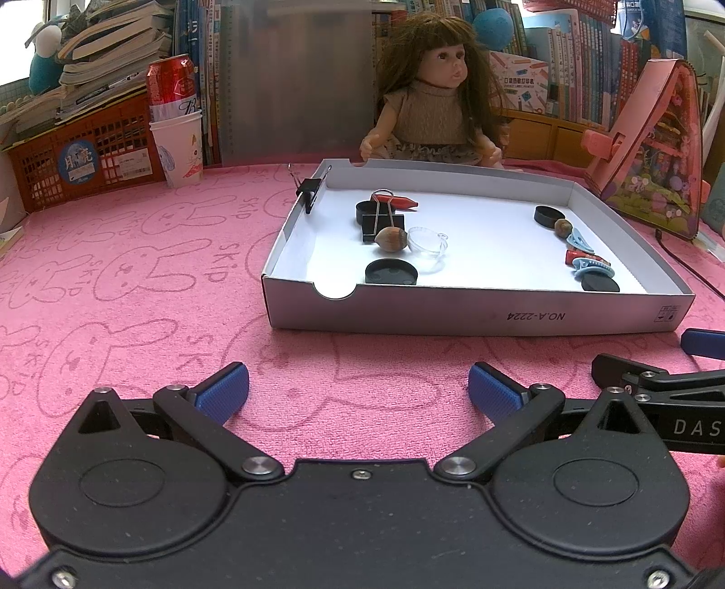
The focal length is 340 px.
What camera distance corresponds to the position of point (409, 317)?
0.565 ft

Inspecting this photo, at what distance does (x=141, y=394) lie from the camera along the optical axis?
0.143 metres

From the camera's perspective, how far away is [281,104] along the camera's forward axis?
432mm

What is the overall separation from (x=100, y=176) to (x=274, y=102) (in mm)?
317

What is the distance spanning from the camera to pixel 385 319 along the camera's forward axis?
174 millimetres

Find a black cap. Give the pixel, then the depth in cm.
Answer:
[391,273], 21.9 cm

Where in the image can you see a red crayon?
[394,200]

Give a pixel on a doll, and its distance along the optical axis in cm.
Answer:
[435, 100], 37.8 cm

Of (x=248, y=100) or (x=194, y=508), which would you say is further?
(x=248, y=100)

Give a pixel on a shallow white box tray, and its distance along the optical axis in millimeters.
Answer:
(476, 313), 168 millimeters

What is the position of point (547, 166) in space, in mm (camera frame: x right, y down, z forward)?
(315, -202, 488)

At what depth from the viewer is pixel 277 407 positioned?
145 mm

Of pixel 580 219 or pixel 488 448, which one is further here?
pixel 580 219

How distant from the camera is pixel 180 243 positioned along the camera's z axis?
0.268m

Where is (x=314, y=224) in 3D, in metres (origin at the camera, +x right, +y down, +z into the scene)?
(-0.039, -0.050, 0.276)

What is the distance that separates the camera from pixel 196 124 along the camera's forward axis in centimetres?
37.5

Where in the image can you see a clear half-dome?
[426,245]

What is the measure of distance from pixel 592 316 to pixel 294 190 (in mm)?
313

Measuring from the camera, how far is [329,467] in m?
0.060

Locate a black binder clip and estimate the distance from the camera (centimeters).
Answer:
[383, 224], 25.9 centimeters

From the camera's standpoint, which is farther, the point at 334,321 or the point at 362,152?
the point at 362,152

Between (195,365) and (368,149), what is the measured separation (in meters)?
0.293

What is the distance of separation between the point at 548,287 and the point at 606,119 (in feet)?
1.865
